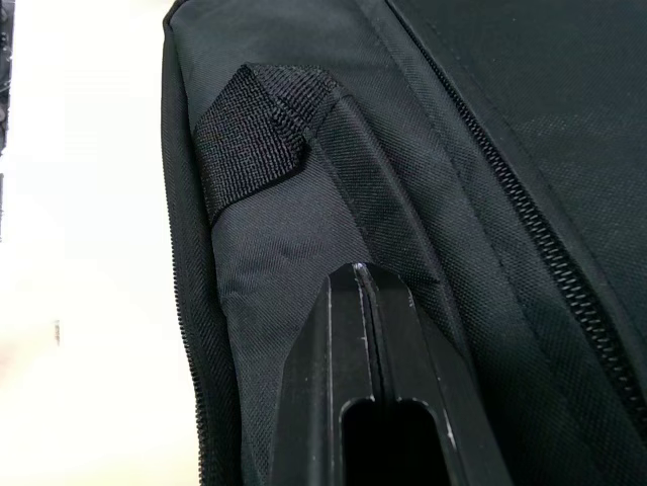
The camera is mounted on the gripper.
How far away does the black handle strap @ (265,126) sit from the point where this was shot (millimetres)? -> about 121 millimetres
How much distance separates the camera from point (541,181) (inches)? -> about 3.7 inches
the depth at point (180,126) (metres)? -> about 0.145 metres
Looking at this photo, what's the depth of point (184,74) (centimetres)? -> about 15.9 centimetres
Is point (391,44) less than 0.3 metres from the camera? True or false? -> true
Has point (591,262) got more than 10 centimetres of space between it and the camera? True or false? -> false
